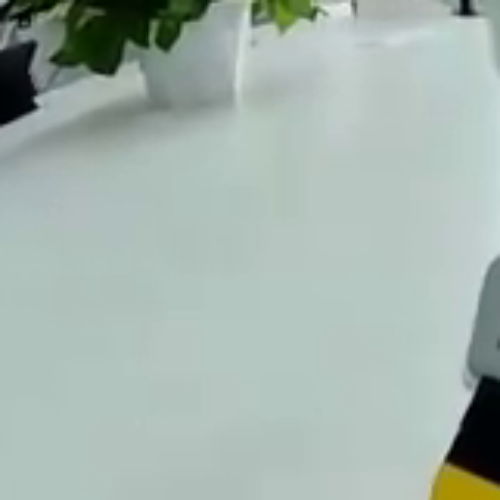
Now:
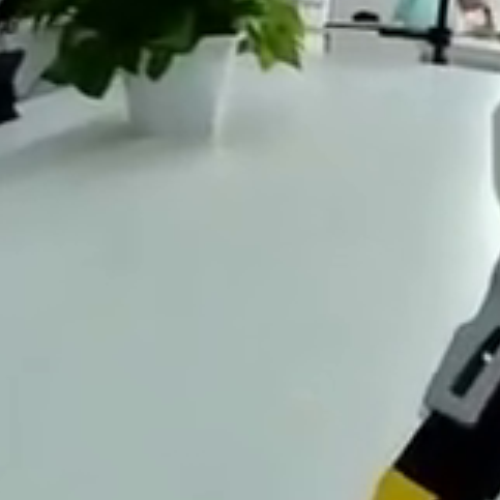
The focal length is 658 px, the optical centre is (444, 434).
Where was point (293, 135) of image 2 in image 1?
[317, 91]
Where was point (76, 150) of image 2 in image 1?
[94, 131]
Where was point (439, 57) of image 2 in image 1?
[466, 9]
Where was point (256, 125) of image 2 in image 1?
[278, 88]
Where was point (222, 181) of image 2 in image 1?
[243, 141]
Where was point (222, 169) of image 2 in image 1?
[243, 129]
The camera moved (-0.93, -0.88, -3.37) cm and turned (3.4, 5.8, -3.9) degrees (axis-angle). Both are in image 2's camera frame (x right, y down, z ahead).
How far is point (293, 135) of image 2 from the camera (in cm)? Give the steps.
In image 1: (317, 91)
Lens distortion: too large to triangulate
Estimated depth ≈ 72.1 cm
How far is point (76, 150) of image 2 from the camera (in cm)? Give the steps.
In image 1: (94, 131)
Lens distortion: too large to triangulate
Estimated depth ≈ 64.1 cm
